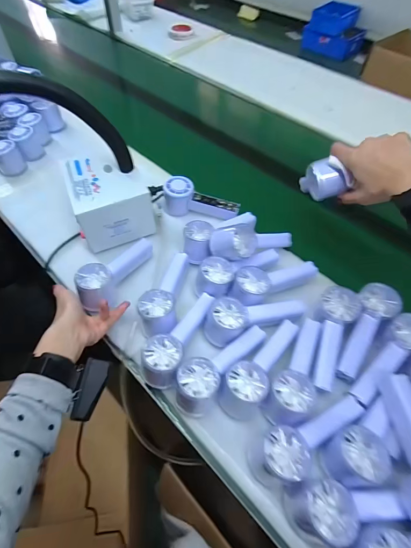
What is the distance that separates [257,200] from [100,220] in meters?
0.38

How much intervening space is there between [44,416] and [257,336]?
0.928 feet

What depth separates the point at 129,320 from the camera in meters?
0.47

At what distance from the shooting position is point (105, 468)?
688 mm

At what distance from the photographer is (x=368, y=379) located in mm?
414

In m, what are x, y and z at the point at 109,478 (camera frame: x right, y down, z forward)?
(-0.212, 0.454, 0.682)

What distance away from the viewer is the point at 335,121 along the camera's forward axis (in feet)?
2.92

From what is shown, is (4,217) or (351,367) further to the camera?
(4,217)

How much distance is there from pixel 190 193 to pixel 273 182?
0.22 m

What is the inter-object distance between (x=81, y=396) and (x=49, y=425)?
0.04 metres

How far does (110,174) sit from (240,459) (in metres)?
0.48

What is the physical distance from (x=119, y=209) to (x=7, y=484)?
1.251 feet

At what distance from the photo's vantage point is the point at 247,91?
0.96 metres

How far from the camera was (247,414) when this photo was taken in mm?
408

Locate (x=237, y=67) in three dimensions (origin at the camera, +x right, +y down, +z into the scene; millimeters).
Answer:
(104, -667, 983)

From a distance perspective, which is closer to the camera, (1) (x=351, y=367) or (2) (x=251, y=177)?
(1) (x=351, y=367)

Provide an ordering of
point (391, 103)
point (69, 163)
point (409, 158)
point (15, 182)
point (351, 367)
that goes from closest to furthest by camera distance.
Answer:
1. point (409, 158)
2. point (351, 367)
3. point (69, 163)
4. point (15, 182)
5. point (391, 103)

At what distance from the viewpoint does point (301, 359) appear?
0.43 meters

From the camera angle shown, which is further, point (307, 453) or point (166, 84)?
point (166, 84)

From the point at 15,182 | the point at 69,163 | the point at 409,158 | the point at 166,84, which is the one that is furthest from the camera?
the point at 166,84

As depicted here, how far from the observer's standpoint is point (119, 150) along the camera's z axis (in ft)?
1.67

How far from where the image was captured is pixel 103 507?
64.7 centimetres

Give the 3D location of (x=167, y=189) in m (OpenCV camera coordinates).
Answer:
(-0.073, -0.161, 0.583)
